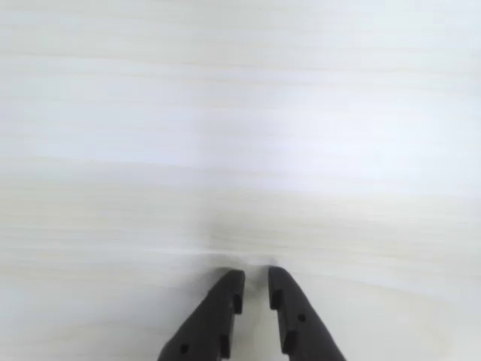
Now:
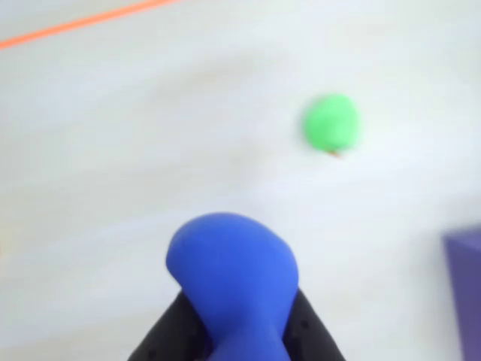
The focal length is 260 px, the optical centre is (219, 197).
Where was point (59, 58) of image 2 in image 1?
out of view
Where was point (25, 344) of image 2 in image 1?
out of view
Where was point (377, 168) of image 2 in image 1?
out of view
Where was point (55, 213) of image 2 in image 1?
out of view
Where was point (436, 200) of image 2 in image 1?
out of view
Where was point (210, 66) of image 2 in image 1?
out of view
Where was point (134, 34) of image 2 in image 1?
out of view
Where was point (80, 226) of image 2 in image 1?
out of view
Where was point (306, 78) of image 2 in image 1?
out of view
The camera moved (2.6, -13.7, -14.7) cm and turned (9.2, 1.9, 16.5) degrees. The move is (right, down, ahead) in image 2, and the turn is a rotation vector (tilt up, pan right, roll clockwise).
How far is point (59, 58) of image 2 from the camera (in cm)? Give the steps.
Same point in image 1: out of view, so can't triangulate
Depth by eye ≈ 31.9 cm
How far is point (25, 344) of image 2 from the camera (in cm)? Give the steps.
Same point in image 1: out of view, so can't triangulate
Depth by eye ≈ 27.3 cm
